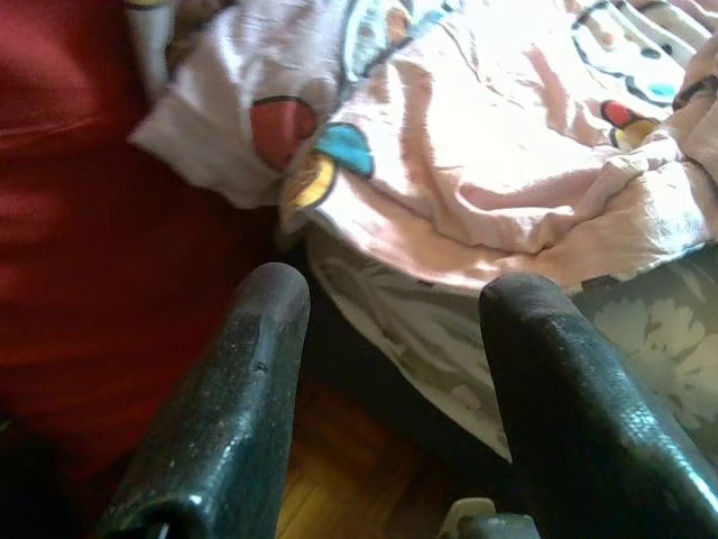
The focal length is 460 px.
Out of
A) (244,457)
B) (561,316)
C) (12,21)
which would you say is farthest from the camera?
(12,21)

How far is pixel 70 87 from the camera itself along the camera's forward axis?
328 mm

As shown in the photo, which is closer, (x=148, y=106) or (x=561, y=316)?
(x=561, y=316)

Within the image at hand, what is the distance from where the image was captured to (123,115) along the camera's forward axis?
0.37 meters

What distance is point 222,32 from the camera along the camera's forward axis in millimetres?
353

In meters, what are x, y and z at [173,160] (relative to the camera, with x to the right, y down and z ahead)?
(-0.152, -0.088, 0.361)

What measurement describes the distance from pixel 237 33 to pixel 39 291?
0.28 meters

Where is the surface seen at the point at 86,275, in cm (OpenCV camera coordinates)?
(-26.3, 0.5, 42.8)

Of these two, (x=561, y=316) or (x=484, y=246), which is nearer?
(x=561, y=316)

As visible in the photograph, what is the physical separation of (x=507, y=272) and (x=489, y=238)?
0.094ft

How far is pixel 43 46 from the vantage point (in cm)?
30.1

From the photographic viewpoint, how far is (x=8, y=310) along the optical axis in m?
0.40

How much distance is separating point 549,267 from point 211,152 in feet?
0.88

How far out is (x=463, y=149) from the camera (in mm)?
350

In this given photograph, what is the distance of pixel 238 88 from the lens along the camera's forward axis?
34.3 centimetres

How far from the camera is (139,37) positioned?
340mm

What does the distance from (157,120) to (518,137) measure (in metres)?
0.29

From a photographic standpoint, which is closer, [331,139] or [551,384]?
[551,384]

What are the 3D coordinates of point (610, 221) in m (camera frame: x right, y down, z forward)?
(0.153, -0.030, 0.280)

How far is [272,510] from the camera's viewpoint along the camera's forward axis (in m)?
0.07

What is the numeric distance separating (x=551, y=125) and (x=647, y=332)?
0.637ft

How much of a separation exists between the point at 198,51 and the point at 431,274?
24.7 centimetres

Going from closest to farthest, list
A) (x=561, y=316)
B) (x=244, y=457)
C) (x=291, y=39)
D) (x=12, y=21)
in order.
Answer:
(x=244, y=457), (x=561, y=316), (x=12, y=21), (x=291, y=39)
